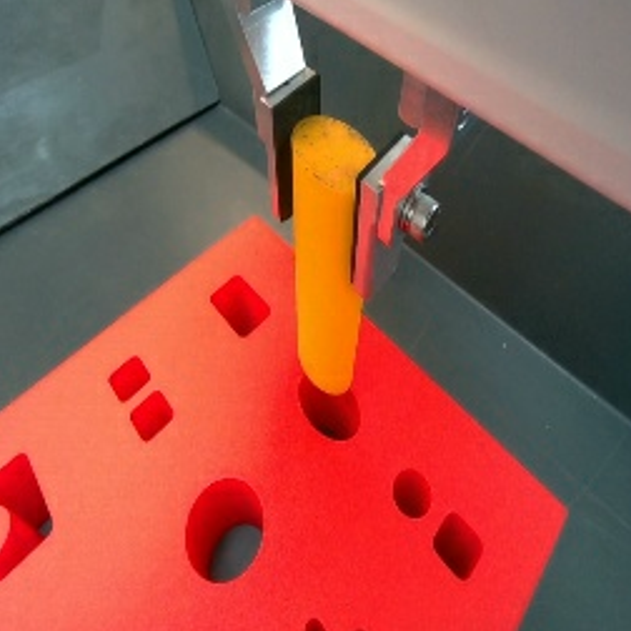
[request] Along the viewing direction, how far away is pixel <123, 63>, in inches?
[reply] Around 15.8 in.
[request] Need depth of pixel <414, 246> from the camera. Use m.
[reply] Around 0.328 m.
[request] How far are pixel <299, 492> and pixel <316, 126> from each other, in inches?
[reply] Around 4.8 in.
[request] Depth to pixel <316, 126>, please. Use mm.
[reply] Around 132 mm.
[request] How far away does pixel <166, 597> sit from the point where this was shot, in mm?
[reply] Around 160 mm.
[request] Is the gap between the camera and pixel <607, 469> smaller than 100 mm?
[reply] No.
